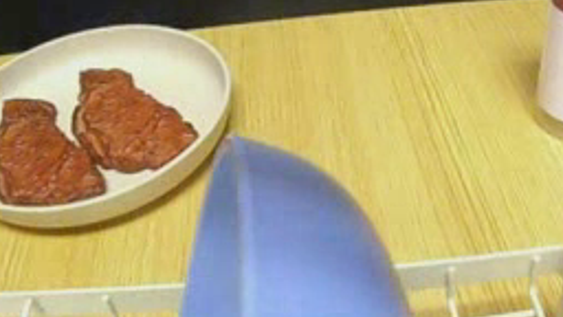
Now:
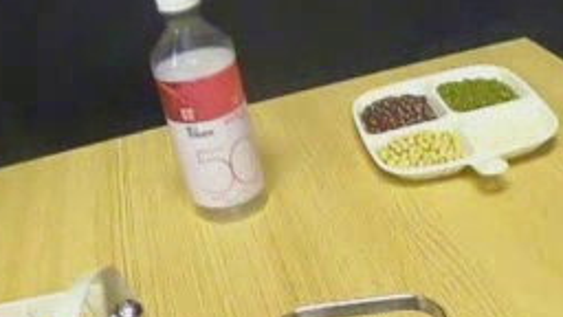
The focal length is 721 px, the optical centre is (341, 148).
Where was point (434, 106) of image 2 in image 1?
out of view
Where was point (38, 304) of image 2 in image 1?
[456, 251]
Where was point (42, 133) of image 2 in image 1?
out of view
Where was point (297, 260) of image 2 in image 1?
out of view
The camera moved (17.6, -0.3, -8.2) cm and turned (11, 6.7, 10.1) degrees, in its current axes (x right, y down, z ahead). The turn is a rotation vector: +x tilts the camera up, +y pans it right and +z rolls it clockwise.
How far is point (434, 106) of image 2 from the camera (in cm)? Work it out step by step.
Match in image 1: out of view, so can't triangulate
Depth by eye ≈ 57.2 cm
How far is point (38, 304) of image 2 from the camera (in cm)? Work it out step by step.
Match in image 1: (456, 251)
Lens distortion: too large to triangulate
Depth by eye ≈ 33.3 cm
